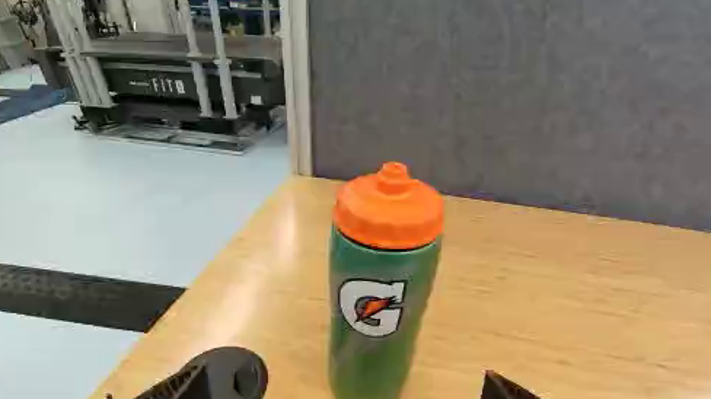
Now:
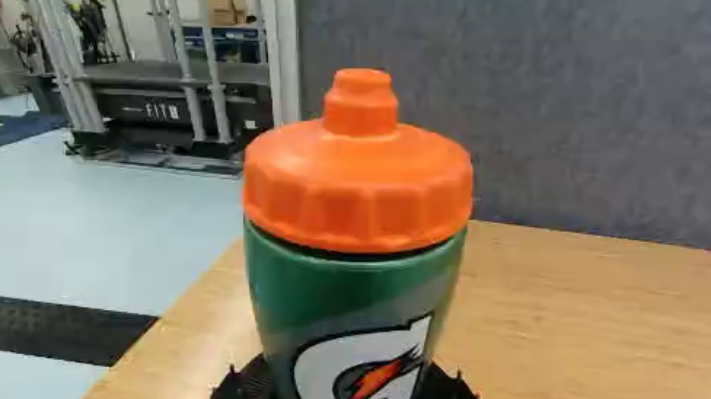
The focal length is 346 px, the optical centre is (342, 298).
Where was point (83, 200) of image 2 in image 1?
[95, 175]
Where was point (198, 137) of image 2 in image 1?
[205, 113]
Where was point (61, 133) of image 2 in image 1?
[69, 107]
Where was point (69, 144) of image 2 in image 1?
[77, 119]
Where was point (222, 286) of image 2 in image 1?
[247, 250]
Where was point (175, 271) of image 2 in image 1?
[188, 245]
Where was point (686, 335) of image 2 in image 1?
[620, 292]
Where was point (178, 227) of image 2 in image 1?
[188, 203]
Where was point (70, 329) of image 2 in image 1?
[94, 297]
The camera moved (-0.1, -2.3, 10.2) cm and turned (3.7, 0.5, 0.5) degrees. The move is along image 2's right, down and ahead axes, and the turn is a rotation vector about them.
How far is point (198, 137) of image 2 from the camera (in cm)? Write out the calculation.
Match in image 1: (205, 113)
Lens distortion: small
Corrected for the turn = (205, 113) rotated by (-3.7, -0.5, -0.5) degrees = (204, 141)
Parallax in x = 204 - 198 = 6 px, too small to triangulate
Estimated depth ~ 235.2 cm
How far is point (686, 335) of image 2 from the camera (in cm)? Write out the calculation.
Match in image 1: (620, 292)
Lens distortion: too large to triangulate
Estimated depth ~ 37.3 cm
